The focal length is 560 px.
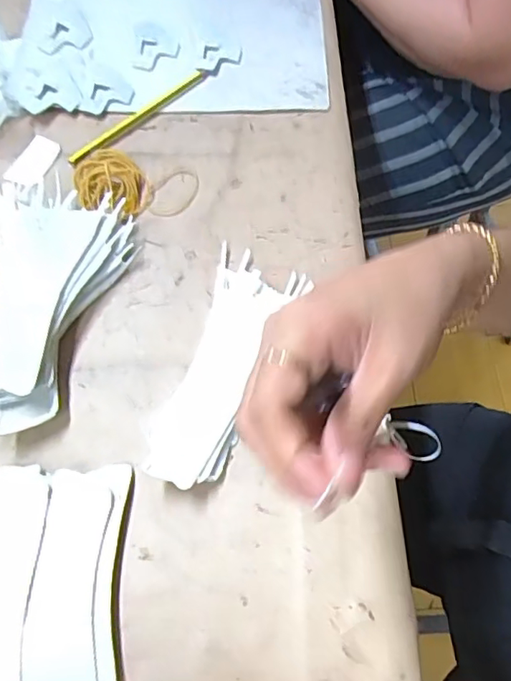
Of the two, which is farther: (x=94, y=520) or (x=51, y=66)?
(x=51, y=66)

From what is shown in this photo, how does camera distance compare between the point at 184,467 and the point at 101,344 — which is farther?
the point at 101,344

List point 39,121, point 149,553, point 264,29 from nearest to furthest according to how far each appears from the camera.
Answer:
point 149,553 → point 39,121 → point 264,29

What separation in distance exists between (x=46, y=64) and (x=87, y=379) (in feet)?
1.129

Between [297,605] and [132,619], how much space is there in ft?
0.336

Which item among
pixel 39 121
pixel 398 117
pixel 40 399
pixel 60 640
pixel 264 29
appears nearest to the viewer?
pixel 60 640

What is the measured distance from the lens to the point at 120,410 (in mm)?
407

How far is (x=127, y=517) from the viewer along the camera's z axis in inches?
14.51

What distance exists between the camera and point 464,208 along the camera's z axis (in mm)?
772

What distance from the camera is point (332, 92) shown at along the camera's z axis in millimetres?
555

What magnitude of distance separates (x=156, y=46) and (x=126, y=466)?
16.95 inches

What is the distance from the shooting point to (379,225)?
787mm

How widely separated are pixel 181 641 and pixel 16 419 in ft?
0.601

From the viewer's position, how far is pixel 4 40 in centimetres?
59.7

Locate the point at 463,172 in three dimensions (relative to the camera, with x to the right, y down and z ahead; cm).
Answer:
(26.7, -21.1, 71.3)

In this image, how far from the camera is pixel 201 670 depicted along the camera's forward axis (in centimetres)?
32.1

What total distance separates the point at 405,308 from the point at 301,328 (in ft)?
0.146

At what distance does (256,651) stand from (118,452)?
0.161 meters

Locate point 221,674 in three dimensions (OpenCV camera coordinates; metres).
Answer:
(-0.020, 0.201, 0.319)

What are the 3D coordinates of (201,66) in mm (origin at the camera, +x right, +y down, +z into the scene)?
(-51, -268, 593)

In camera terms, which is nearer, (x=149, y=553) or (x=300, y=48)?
(x=149, y=553)

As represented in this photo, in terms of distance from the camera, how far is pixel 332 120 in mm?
532

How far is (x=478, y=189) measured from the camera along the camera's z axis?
0.732m
